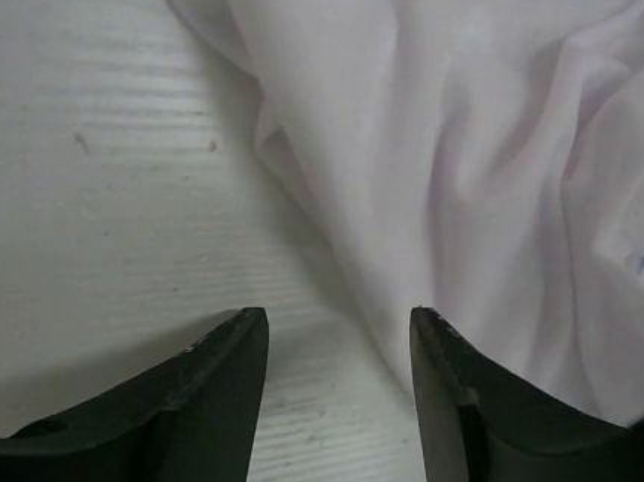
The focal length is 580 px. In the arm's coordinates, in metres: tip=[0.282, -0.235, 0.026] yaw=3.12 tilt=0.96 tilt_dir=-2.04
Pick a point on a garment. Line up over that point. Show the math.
Garment: pixel (472, 57)
Going straight down, the gripper lands at: (310, 314)
Offset right in the picture ≈ 0.054 m
Offset up in the picture ≈ 0.076 m
Picture right, in the arm's axes = (cos(yaw), sin(yaw)) = (cos(3.12), sin(3.12)) = (-1.000, 0.022)
Picture up, in the arm's axes = (-sin(yaw), cos(yaw)) = (-0.022, -1.000)
Move = offset right × picture right + offset up × picture up = 0.054 × (-1.000, 0.022) + 0.076 × (-0.022, -1.000) = (-0.056, -0.075) m
New position = tip + move = (0.282, -0.235) + (-0.056, -0.075) = (0.226, -0.310) m
Distance to move = √((-0.056)² + (-0.075)²) = 0.094 m
Lined up before the move (within 0.02 m)? 0.094 ≥ 0.02, so no
